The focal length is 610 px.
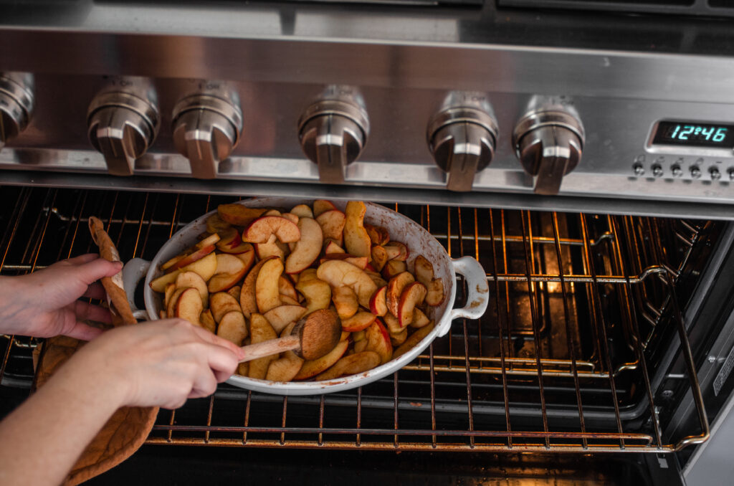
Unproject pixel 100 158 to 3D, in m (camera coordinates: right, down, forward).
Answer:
(-0.33, -0.10, 0.74)

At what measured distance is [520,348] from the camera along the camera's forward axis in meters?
1.25

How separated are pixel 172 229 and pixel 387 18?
2.37 feet

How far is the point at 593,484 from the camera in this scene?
1102 mm

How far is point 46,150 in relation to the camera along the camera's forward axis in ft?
2.41

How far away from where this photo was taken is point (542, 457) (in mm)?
1141

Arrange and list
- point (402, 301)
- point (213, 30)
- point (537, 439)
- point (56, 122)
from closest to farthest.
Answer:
point (213, 30), point (56, 122), point (402, 301), point (537, 439)

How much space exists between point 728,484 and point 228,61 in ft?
3.56

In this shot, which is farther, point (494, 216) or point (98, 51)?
point (494, 216)

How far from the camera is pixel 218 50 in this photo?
22.8 inches

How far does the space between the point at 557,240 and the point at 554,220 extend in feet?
0.13

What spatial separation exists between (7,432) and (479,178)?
568mm

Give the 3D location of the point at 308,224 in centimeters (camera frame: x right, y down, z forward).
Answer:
(-10, -3, 108)

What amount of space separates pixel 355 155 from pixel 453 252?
79cm

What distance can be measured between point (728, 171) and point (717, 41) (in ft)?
0.52

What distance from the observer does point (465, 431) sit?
3.18ft

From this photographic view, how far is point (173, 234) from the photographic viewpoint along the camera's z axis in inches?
46.9

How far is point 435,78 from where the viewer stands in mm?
593

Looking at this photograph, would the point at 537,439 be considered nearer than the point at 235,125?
No

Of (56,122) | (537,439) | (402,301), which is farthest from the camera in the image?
(537,439)

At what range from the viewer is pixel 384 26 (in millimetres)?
590

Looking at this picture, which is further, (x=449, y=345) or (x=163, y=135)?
(x=449, y=345)

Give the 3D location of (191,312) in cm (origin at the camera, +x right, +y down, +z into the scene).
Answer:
(-28, 11, 96)
